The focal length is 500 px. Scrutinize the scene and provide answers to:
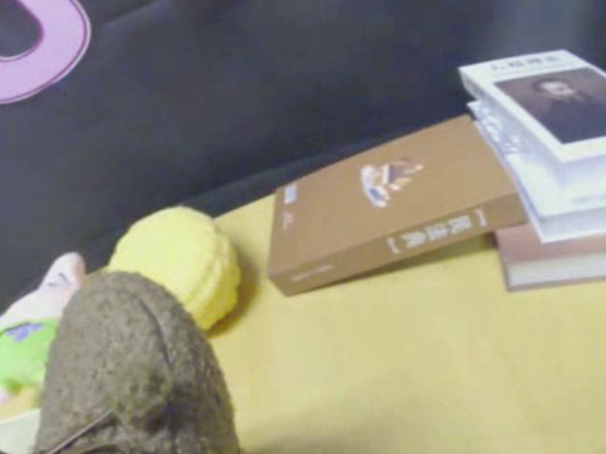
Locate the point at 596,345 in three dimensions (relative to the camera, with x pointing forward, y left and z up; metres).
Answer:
(0.358, -0.251, -0.093)

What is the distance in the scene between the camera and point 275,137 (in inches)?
30.20

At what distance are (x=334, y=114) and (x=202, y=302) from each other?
0.43m

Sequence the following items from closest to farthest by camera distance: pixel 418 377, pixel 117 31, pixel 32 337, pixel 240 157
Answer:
pixel 418 377, pixel 32 337, pixel 117 31, pixel 240 157

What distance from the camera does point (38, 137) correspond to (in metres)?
0.70

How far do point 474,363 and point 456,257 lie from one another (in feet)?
0.44

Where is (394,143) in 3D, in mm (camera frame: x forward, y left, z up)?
(587, -110, 118)

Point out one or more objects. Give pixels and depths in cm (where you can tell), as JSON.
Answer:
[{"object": "yellow knitted ball", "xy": [186, 260], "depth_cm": 48.5}, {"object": "brown fuzzy shoe", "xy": [125, 418]}, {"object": "small plush toy", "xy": [17, 342], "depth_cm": 47.8}, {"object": "brown book", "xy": [389, 205], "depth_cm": 49.9}]

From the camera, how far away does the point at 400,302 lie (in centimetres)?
46.4

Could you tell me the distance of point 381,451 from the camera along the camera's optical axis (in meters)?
0.35

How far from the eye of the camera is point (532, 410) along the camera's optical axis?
0.34 meters

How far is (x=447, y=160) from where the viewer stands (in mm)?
514

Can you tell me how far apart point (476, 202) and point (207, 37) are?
45.6 centimetres

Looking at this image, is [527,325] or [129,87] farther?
[129,87]

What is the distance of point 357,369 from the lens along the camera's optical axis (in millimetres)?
422

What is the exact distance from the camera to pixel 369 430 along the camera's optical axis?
372mm

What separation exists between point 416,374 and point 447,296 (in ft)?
0.31

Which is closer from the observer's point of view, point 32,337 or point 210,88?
point 32,337
